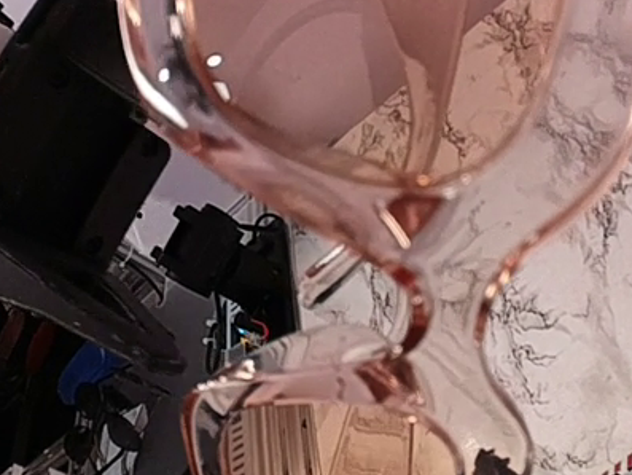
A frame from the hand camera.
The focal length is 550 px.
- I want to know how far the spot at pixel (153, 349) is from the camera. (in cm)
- I'd estimate 12.9cm.
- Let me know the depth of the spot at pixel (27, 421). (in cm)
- The camera is 277.9cm from the spot at pixel (27, 421).
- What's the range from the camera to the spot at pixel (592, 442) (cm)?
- Estimated at 29.3cm.
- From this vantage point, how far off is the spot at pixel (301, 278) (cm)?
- It's 60.9cm away.
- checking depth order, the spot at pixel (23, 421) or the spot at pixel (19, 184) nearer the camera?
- the spot at pixel (19, 184)
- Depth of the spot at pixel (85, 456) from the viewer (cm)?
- I'd estimate 76.2cm.
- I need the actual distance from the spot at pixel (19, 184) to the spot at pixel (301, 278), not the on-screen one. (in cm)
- I get 46.6cm.
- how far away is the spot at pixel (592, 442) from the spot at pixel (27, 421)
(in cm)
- Straight line: 323.3cm.
